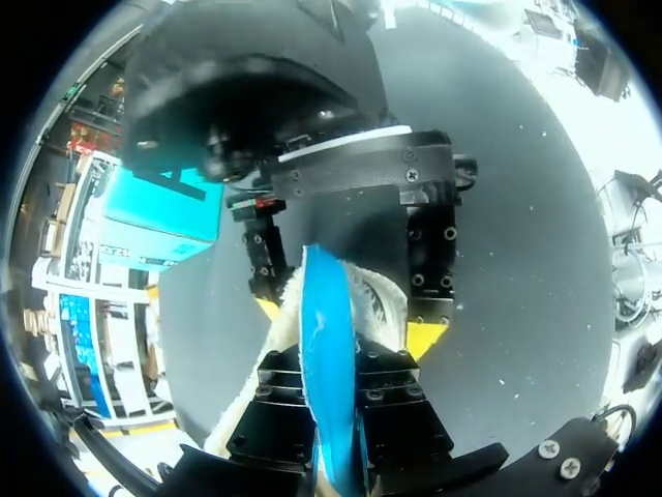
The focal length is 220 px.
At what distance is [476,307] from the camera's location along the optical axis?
11.0cm

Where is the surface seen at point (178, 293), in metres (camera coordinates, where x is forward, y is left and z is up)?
(0.274, 0.251, -0.060)

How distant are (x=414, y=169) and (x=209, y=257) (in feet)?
0.83

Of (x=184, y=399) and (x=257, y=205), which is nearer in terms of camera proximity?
(x=257, y=205)

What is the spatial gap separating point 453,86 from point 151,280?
6.491 ft

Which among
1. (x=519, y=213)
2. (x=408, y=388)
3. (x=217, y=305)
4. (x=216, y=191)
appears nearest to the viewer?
(x=408, y=388)

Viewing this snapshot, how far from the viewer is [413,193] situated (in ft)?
0.25

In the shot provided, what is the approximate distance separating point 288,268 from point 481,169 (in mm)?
149

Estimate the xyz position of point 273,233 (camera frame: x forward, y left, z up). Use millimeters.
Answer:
(130, 39, 13)

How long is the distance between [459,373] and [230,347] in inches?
8.44

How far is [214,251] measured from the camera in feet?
0.77

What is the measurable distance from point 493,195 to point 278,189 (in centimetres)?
13.1

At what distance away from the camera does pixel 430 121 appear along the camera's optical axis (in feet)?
0.45

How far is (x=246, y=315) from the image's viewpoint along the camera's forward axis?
0.19 meters

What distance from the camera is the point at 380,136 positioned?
0.07 metres

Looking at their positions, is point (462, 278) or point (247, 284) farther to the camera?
point (247, 284)

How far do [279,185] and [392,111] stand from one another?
0.13 meters

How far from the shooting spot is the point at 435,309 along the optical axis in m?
0.09

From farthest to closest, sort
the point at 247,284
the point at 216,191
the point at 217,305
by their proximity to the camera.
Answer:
the point at 216,191 > the point at 217,305 > the point at 247,284

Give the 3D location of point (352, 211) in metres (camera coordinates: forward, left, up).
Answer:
(0.157, -0.011, 0.032)

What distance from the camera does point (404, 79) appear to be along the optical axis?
0.504 ft

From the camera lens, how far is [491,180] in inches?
4.49
